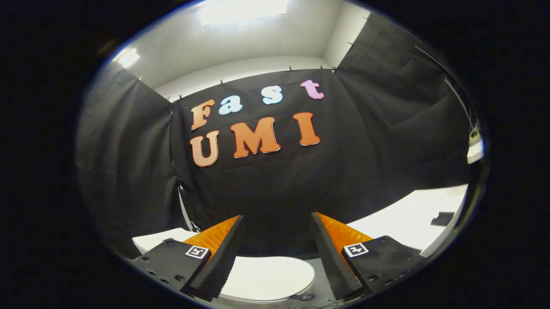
Depth-wise, the point at <213, 97> or the point at <358, 83>: which comes first? Use a full sentence.
Answer:
Checking the point at <213, 97> against the point at <358, 83>, the one with less depth is the point at <358, 83>.
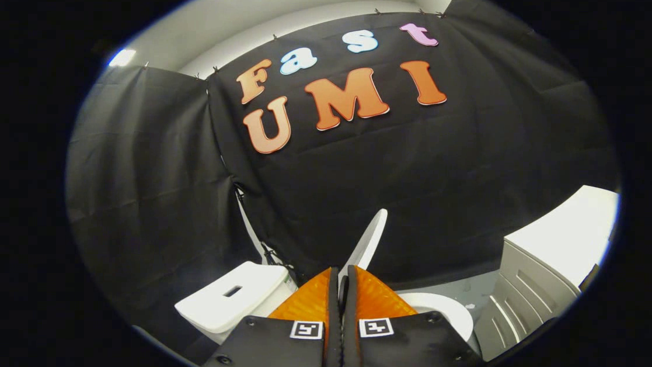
Depth-wise, the point at <244, 122> or the point at <487, 121>: which comes first? Use a full sentence.
Answer:
Checking the point at <244, 122> against the point at <487, 121>, the one with less depth is the point at <487, 121>.
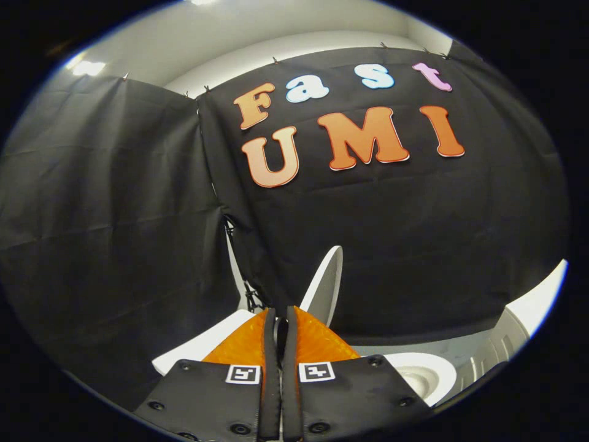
Depth-wise, the black cloth wall at <115, 214> or the point at <294, 234>: which comes first? Use a full sentence.
Answer:
Checking the black cloth wall at <115, 214> against the point at <294, 234>, the one with less depth is the black cloth wall at <115, 214>.
